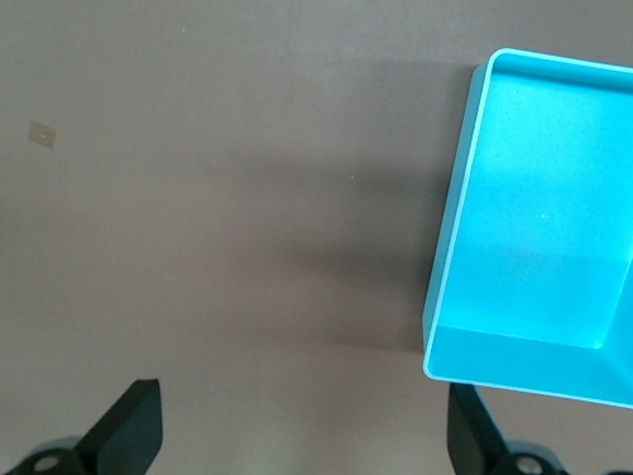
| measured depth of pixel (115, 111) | 543 millimeters |
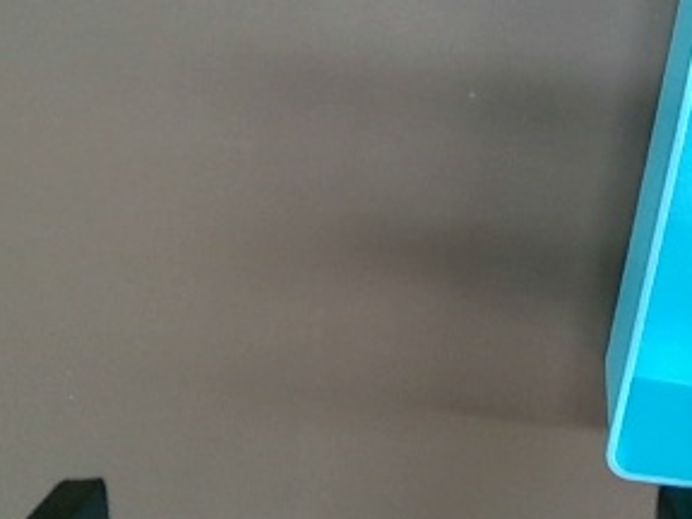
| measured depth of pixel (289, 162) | 564 millimeters |
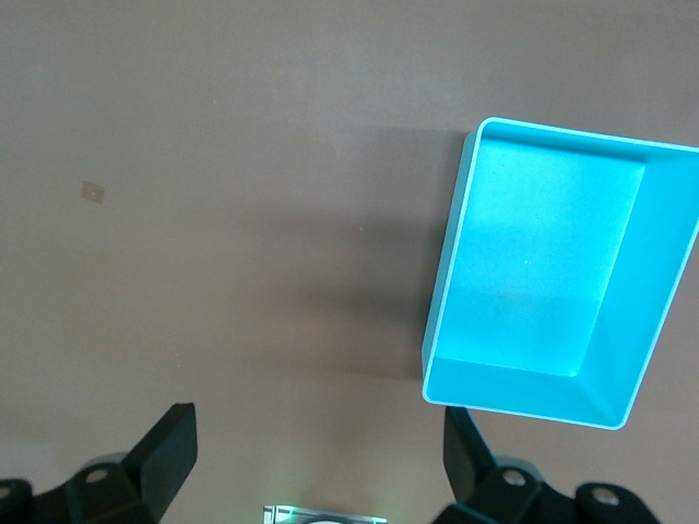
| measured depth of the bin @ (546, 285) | 551 millimeters |
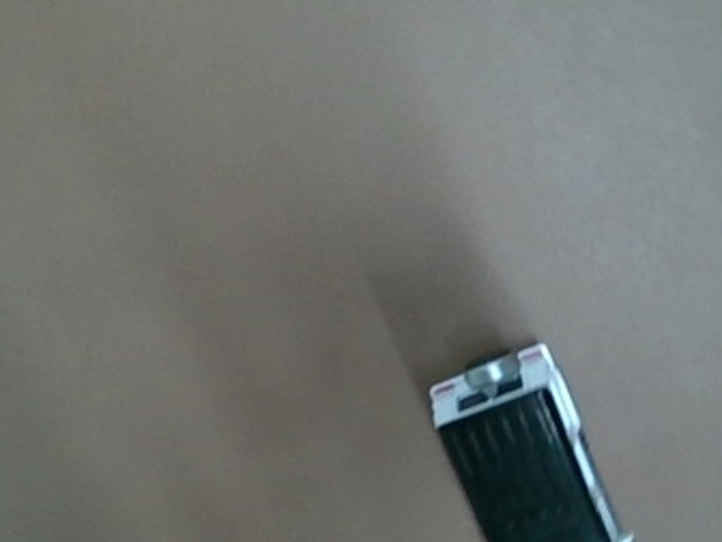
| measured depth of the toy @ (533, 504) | 286 millimeters |
